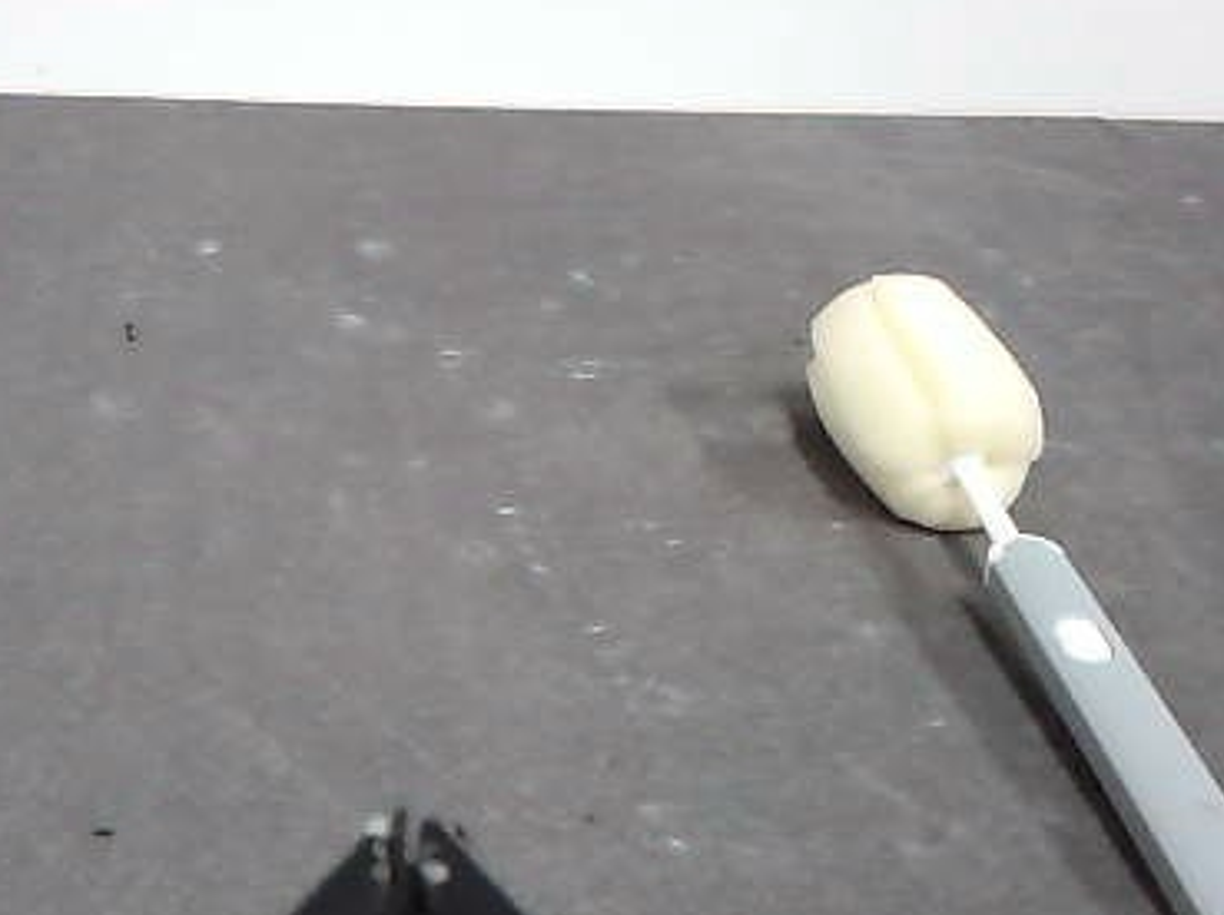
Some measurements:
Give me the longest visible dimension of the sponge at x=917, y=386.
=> 7.7 cm
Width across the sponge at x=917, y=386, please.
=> 5.0 cm
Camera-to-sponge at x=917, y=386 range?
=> 40.5 cm
